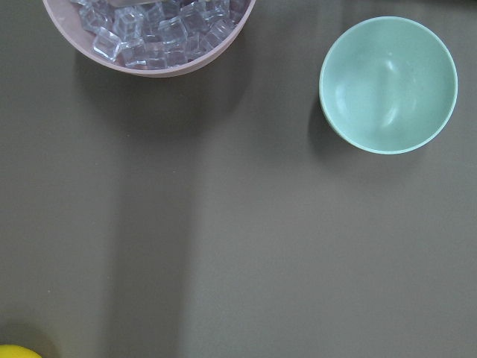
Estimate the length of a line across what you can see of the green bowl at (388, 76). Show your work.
True size ≈ 13.6 cm
Edges: (388, 16), (388, 154)
Size in pixels = 154 − 16 = 138 px
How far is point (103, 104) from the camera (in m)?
0.397
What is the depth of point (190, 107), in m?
0.397
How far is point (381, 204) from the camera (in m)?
0.397
